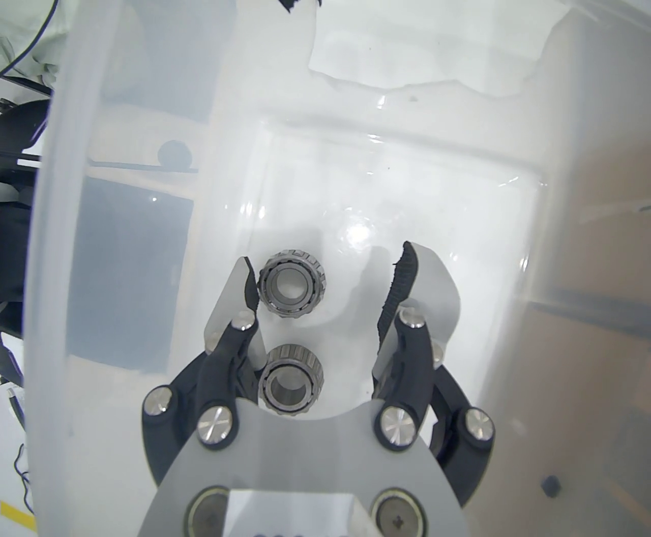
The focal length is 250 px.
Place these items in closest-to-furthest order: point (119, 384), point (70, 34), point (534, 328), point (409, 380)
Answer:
1. point (409, 380)
2. point (534, 328)
3. point (119, 384)
4. point (70, 34)

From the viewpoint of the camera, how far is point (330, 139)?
139 millimetres

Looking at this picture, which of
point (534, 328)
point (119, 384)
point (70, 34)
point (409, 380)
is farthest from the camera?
point (70, 34)

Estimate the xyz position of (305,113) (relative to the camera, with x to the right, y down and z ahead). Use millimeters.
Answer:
(-7, -82, 139)

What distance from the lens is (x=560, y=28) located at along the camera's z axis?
12.8 cm

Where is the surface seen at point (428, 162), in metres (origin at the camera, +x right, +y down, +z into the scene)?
(0.062, -0.054, 0.136)

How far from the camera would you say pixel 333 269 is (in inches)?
5.63

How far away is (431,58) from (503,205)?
9.4cm

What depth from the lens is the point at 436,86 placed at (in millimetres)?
134

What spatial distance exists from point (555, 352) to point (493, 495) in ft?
0.295

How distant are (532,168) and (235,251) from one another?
0.584 ft

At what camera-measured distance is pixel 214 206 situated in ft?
0.475

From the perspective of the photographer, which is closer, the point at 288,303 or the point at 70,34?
the point at 288,303

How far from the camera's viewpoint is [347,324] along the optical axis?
14.5 centimetres

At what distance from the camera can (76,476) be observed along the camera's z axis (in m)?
0.170

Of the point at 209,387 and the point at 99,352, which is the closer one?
the point at 209,387

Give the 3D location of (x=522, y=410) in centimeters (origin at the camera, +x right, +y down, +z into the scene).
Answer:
(11.0, 8.3, 12.2)

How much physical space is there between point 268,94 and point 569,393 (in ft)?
0.712

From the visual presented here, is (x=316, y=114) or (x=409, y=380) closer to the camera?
(x=409, y=380)

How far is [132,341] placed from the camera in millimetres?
154

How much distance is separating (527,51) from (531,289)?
0.141 m

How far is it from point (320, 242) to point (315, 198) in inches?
1.01

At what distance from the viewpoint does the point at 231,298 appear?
9.8cm
